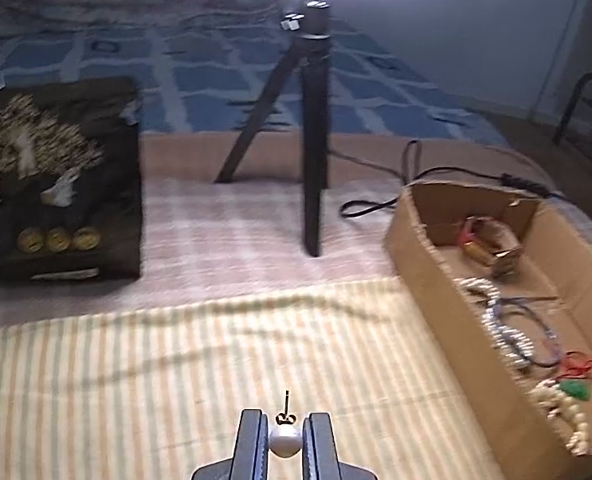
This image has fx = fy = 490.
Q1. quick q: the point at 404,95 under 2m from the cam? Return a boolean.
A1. true

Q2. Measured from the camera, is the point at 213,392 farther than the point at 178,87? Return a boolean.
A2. false

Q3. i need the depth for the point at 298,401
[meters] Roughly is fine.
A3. approx. 0.28m

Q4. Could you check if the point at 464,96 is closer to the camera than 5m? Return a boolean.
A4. true

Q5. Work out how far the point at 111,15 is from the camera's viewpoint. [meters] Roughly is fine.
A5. approx. 0.94m

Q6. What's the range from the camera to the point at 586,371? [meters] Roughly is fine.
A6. approx. 0.33m

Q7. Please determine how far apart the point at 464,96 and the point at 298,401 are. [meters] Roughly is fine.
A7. approx. 1.99m

